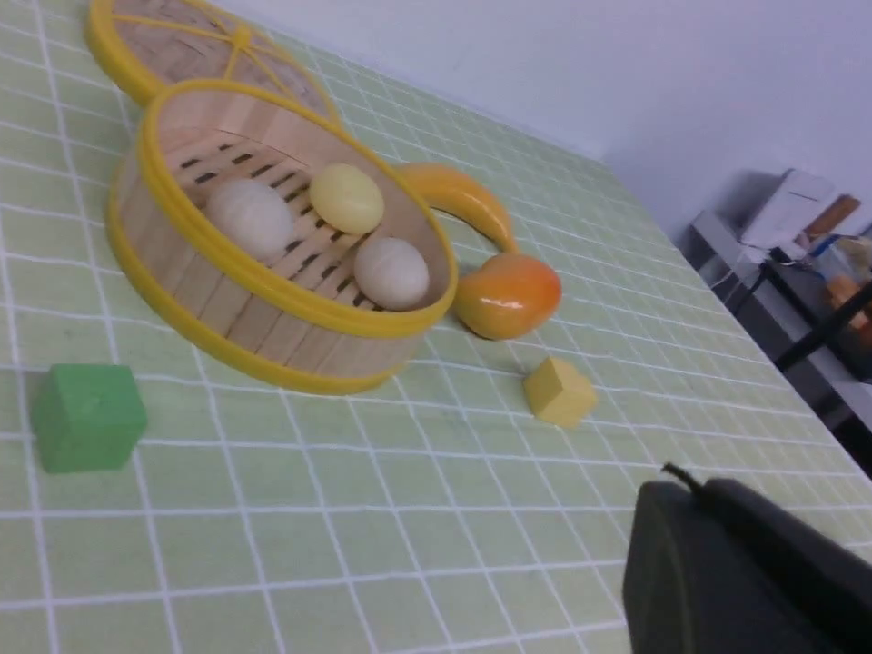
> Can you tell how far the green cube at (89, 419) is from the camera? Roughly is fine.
35cm
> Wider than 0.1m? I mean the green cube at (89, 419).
No
